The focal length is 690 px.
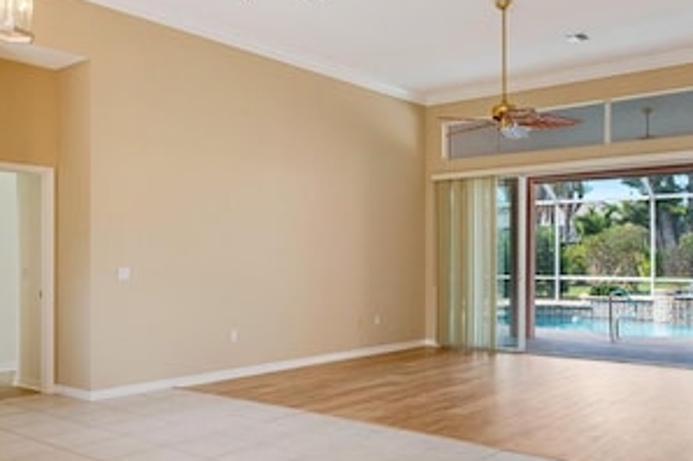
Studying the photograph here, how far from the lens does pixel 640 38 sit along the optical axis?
268 inches

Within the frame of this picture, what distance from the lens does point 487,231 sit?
28.8 ft

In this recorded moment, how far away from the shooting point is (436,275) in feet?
30.4

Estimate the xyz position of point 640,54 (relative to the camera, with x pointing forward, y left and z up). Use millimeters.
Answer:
(7335, -3163, 1863)

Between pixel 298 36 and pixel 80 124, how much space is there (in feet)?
7.49

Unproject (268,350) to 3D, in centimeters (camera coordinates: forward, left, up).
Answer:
(724, 81, -128)

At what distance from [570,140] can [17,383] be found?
21.2 feet

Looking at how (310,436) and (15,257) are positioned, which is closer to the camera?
(310,436)

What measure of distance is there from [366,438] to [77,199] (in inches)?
129

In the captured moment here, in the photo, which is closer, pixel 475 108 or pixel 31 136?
pixel 31 136

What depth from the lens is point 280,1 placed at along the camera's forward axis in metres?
6.08

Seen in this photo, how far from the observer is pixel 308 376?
697cm

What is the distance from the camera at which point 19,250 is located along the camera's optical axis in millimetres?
6999

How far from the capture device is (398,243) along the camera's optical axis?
29.5ft

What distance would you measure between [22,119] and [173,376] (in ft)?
8.38

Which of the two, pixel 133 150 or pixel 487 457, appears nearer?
pixel 487 457

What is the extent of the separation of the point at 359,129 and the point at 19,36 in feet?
15.3

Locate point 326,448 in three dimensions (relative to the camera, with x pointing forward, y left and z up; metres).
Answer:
(4.28, 0.12, -1.38)

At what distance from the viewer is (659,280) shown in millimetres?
12124

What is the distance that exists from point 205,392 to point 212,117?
260 cm

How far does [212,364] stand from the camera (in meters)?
6.68

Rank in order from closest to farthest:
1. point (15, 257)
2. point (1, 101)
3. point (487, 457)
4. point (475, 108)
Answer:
point (487, 457) < point (1, 101) < point (15, 257) < point (475, 108)

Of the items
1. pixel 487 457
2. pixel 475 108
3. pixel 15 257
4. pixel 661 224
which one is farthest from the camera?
pixel 661 224
